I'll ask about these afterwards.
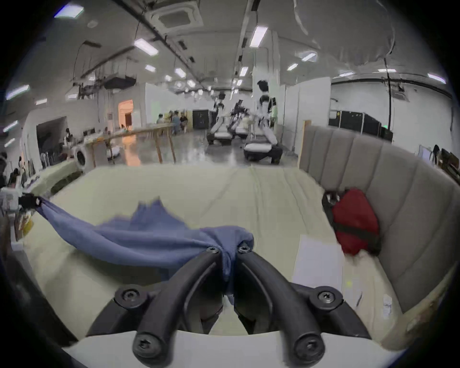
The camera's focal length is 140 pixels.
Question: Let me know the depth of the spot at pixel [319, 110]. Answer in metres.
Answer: approximately 1.89m

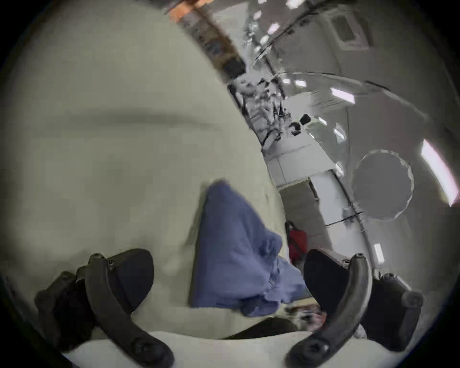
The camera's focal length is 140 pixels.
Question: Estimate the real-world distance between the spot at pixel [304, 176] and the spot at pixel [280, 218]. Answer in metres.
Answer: approximately 2.35m

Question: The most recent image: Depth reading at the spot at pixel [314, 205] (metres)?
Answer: approximately 1.11m

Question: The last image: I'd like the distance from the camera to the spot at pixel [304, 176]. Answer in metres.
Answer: approximately 2.74m

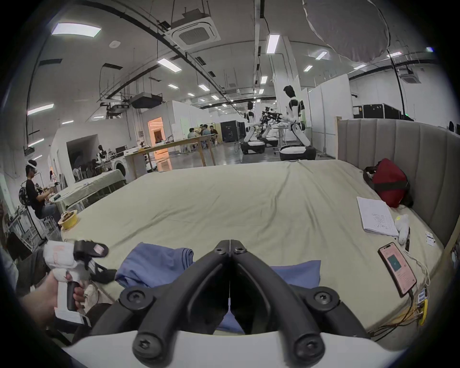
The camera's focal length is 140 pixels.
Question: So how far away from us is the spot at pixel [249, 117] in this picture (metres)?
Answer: approximately 3.49m

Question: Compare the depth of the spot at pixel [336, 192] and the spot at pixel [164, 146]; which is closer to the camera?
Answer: the spot at pixel [336, 192]

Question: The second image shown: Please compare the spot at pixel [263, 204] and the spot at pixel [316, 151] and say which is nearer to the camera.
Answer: the spot at pixel [263, 204]

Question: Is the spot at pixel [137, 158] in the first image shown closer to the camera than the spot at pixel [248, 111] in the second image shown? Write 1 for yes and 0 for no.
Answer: 1

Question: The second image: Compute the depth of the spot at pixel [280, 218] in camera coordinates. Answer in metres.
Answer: approximately 0.84m

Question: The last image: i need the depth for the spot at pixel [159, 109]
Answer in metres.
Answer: approximately 6.18m

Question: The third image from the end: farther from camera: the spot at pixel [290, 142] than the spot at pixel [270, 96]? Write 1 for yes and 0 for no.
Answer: 1

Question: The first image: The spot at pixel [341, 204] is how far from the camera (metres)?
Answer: approximately 0.39m

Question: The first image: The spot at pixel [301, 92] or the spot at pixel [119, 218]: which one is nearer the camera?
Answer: the spot at pixel [119, 218]

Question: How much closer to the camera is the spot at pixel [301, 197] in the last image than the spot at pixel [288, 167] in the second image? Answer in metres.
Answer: 2.60m

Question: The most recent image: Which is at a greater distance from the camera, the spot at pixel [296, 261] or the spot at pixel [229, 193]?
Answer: the spot at pixel [229, 193]

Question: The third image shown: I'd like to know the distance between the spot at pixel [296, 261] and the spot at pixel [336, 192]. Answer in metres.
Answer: approximately 0.41m

